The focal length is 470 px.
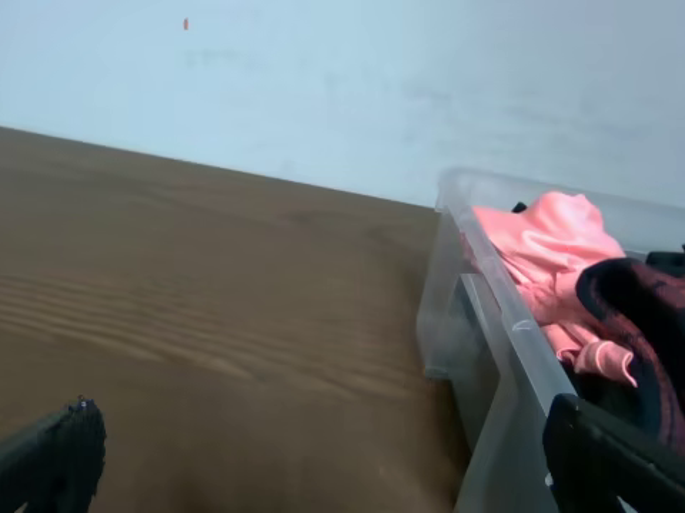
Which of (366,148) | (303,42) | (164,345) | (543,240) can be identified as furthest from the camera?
(366,148)

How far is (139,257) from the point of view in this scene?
0.406 m

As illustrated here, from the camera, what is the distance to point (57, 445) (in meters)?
0.080

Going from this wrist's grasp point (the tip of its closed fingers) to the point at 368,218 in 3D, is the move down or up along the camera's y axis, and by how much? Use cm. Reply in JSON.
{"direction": "up", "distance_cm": 8.0}

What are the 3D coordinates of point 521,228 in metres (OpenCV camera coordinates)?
(0.113, -0.018, 0.302)

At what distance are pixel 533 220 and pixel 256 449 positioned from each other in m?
0.226

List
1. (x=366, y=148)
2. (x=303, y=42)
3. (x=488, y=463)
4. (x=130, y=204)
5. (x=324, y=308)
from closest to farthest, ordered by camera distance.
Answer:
(x=488, y=463)
(x=324, y=308)
(x=130, y=204)
(x=303, y=42)
(x=366, y=148)

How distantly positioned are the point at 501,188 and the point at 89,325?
1.049 feet

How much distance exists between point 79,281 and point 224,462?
0.203 metres

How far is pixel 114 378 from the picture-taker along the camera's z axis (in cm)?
29.1

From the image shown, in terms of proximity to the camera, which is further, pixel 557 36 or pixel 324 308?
pixel 557 36

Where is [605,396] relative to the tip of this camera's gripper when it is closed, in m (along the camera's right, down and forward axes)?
(0.119, 0.026, 0.109)

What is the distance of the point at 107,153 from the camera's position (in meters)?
0.577

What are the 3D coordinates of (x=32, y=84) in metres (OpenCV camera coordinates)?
(-0.388, -0.215, 0.550)

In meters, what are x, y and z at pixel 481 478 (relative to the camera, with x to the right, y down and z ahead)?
(0.071, 0.114, 0.241)

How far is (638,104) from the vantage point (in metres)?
0.571

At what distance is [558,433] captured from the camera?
8.7 centimetres

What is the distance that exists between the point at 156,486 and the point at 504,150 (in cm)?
53.5

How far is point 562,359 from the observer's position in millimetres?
220

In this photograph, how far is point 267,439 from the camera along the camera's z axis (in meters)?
0.278

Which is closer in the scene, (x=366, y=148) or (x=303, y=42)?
(x=303, y=42)

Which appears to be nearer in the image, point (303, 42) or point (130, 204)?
point (130, 204)

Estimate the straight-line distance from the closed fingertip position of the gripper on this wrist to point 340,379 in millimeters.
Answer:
245

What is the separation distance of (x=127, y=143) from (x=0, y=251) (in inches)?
10.31

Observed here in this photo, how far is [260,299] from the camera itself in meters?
0.391

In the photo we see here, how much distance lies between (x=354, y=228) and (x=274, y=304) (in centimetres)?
17.8

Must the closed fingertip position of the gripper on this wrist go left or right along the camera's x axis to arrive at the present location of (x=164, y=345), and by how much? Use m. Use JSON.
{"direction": "left", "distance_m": 0.120}
